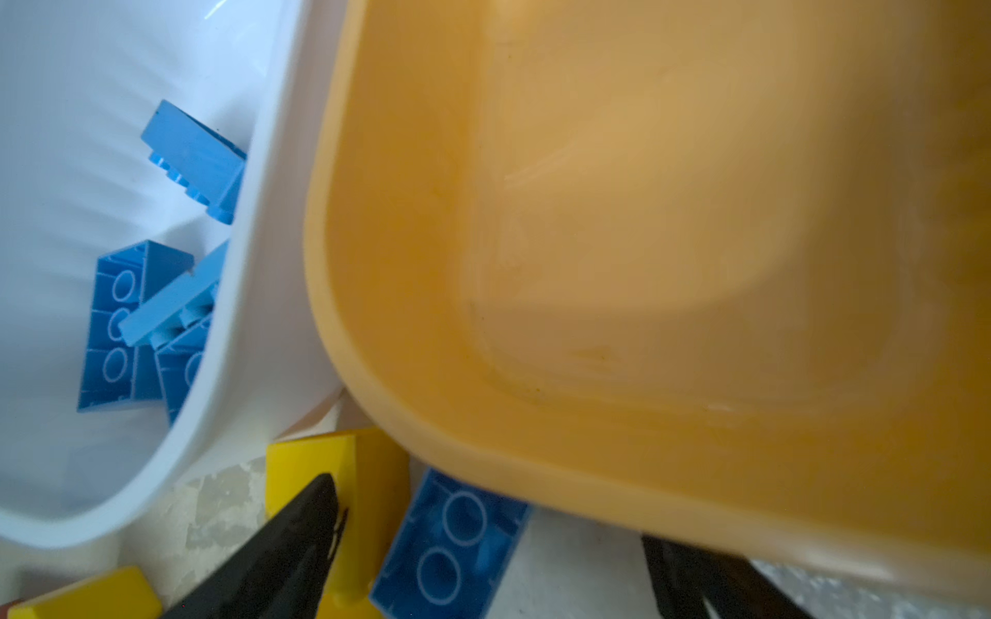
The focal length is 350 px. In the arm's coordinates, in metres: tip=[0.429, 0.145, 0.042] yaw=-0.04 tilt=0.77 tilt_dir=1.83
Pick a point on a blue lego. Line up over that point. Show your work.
Blue lego: pixel (459, 534)
Where the gripper would land: (489, 501)
Error right in the image ≈ -0.009 m
Error up in the image ≈ -0.008 m
Image right, in the arm's axes = (cos(yaw), sin(yaw)) = (cos(-0.04), sin(-0.04)) = (0.999, -0.040)
Image up, in the arm's axes = (-sin(yaw), cos(yaw)) = (0.040, 0.999)
Move = error right * image right + error up * image up = -0.009 * (0.999, -0.040) + (-0.008) * (0.040, 0.999) = (-0.009, -0.008) m
Goal = tip + move = (0.429, 0.145) + (-0.009, -0.008) = (0.420, 0.137) m
Length of the move = sqrt((-0.009)^2 + (-0.008)^2) = 0.012 m
Lined up to begin with (within 0.02 m)? 0.012 < 0.02, so yes
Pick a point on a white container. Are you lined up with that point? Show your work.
White container: pixel (94, 59)
Where the gripper would land: (489, 501)
Error right in the image ≈ -0.184 m
Error up in the image ≈ 0.174 m
Image right, in the arm's axes = (cos(yaw), sin(yaw)) = (cos(-0.04), sin(-0.04)) = (0.999, -0.040)
Image up, in the arm's axes = (-sin(yaw), cos(yaw)) = (0.040, 0.999)
Move = error right * image right + error up * image up = -0.184 * (0.999, -0.040) + 0.174 * (0.040, 0.999) = (-0.177, 0.181) m
Goal = tip + move = (0.429, 0.145) + (-0.177, 0.181) = (0.252, 0.326) m
Length of the move = sqrt((-0.177)^2 + 0.181^2) = 0.253 m
Lined up (within 0.02 m)? 0.253 >= 0.02, so no
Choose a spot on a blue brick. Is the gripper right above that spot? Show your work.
Blue brick: pixel (180, 306)
Where the gripper would land: (489, 501)
Error right in the image ≈ -0.109 m
Error up in the image ≈ 0.058 m
Image right, in the arm's axes = (cos(yaw), sin(yaw)) = (cos(-0.04), sin(-0.04)) = (0.999, -0.040)
Image up, in the arm's axes = (-sin(yaw), cos(yaw)) = (0.040, 0.999)
Move = error right * image right + error up * image up = -0.109 * (0.999, -0.040) + 0.058 * (0.040, 0.999) = (-0.107, 0.062) m
Goal = tip + move = (0.429, 0.145) + (-0.107, 0.062) = (0.322, 0.207) m
Length of the move = sqrt((-0.107)^2 + 0.062^2) = 0.124 m
Lined up (within 0.02 m)? 0.124 >= 0.02, so no
